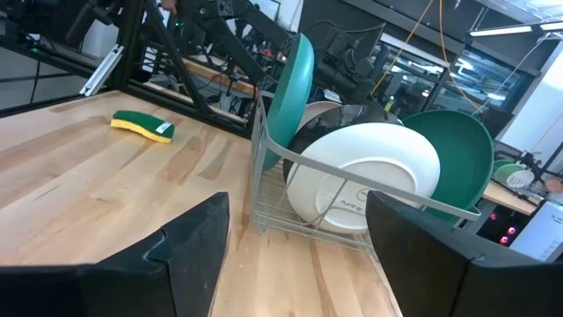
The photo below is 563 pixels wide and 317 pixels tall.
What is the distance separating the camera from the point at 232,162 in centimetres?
58.0

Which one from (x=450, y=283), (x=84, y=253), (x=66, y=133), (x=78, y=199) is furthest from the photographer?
(x=66, y=133)

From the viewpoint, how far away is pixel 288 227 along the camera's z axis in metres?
0.43

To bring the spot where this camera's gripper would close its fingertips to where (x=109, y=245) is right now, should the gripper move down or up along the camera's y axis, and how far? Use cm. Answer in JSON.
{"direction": "down", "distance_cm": 7.1}

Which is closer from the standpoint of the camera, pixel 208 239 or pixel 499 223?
pixel 208 239

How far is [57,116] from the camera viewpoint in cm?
47.5

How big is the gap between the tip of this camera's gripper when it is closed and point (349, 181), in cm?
26.9

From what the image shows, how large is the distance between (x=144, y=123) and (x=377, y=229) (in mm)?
529

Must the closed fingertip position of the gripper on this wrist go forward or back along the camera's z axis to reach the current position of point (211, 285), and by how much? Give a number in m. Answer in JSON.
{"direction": "back", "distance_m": 0.023}

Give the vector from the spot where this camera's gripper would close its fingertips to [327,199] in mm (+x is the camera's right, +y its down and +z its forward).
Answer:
(54, 42, 281)

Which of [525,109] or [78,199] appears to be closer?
[78,199]

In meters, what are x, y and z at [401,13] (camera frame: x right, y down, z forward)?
(1.822, -2.116, 4.253)

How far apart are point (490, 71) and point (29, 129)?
16.615 ft

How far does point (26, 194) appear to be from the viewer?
11.83 inches

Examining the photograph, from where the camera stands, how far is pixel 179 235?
7.1cm

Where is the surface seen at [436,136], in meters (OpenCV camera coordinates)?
(0.278, -0.034, 0.505)

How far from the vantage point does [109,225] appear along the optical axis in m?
0.31

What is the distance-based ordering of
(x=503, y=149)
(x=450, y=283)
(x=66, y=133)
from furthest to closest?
(x=503, y=149)
(x=66, y=133)
(x=450, y=283)

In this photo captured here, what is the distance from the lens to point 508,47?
3.90 meters

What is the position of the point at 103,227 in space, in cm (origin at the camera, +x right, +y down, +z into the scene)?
(-18.7, 7.7, 30.0)

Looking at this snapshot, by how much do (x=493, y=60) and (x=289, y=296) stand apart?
196.15 inches

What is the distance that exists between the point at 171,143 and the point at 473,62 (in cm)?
483.1

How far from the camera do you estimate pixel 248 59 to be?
69.3 centimetres

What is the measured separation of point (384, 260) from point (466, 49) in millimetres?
5089

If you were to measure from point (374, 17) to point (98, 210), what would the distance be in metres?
4.88

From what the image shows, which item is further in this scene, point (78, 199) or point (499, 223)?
point (499, 223)

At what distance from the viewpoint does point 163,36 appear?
661 mm
